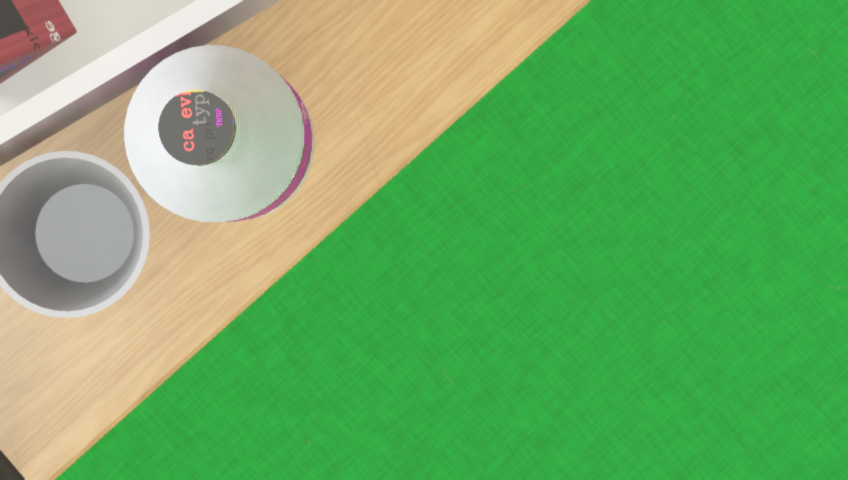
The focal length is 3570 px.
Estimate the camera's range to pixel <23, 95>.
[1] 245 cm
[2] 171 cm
2
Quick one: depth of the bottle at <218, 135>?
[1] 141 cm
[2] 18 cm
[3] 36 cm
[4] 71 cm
1
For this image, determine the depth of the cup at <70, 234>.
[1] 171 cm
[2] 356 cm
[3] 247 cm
1
